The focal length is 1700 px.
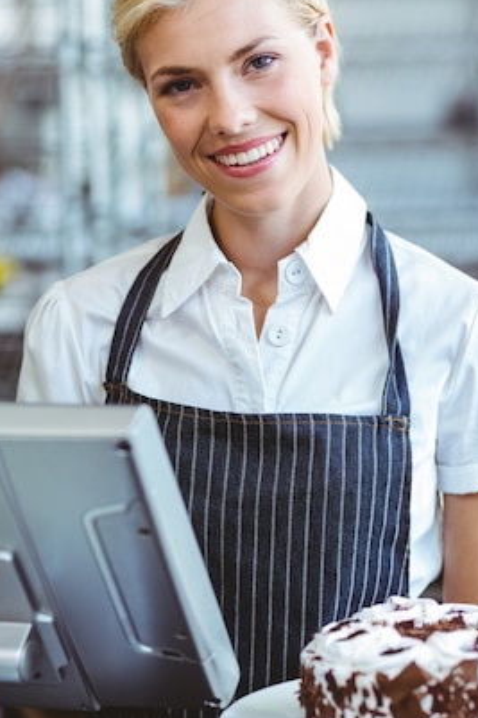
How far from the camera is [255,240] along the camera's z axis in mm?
1827

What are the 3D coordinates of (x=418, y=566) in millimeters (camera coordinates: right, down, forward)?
(189, 220, 1793)

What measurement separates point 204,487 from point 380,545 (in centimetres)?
19

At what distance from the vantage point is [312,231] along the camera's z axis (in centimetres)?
178

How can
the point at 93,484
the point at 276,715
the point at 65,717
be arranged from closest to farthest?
1. the point at 93,484
2. the point at 276,715
3. the point at 65,717

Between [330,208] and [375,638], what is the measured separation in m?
0.56

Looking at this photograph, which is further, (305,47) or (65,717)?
(65,717)

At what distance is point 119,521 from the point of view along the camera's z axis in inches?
47.1

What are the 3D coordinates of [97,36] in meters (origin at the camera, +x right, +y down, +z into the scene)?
(-0.26, -0.60, 3.18)

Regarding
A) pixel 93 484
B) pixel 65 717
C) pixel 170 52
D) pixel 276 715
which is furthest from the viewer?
pixel 65 717

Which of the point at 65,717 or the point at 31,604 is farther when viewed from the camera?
the point at 65,717

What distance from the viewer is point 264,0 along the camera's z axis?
1.68m

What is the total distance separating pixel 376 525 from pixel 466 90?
3841mm

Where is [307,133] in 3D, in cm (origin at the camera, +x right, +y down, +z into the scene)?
(7, -23, 172)

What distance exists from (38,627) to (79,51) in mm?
2010

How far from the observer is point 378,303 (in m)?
1.79

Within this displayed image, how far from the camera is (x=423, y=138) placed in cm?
321

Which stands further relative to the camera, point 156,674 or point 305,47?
point 305,47

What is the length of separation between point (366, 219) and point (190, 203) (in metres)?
1.89

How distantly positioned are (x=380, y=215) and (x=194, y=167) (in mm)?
1578

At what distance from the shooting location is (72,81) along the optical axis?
10.3 feet

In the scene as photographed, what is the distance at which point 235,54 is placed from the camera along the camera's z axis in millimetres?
1664

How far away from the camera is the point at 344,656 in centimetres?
138
